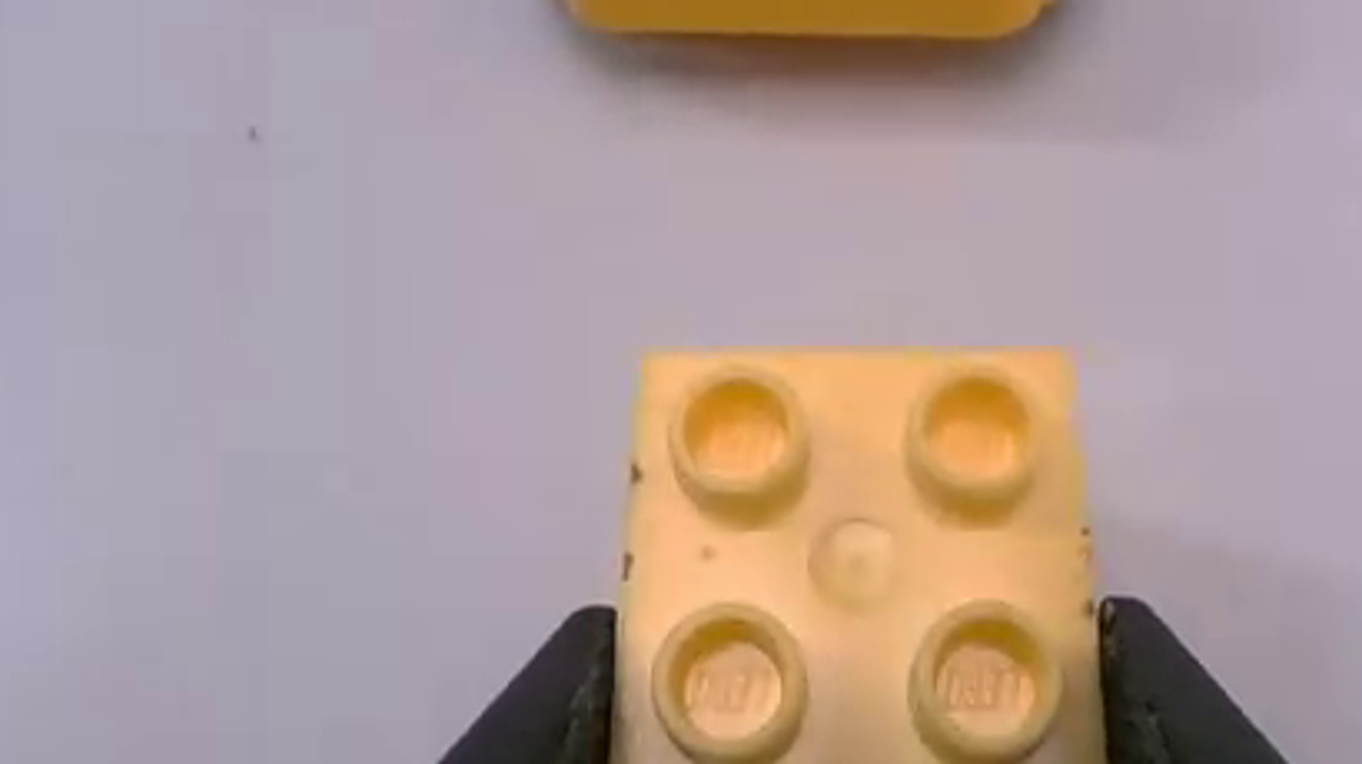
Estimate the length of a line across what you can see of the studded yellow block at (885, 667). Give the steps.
Physical span ≈ 3.1 cm
Endpoints: (619, 667), (1094, 667)
Span in the image = 1094 - 619 = 475 px
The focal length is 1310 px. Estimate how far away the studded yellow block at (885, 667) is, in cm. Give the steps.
Depth = focal length * physical span / span in the image = 1310 * 3.1 / 475 = 8.5 cm
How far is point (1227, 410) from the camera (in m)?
0.125
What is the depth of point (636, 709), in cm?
8.4
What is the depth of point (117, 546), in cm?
11.7
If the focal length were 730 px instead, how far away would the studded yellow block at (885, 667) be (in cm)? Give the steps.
Depth = focal length * physical span / span in the image = 730 * 3.1 / 475 = 4.8 cm
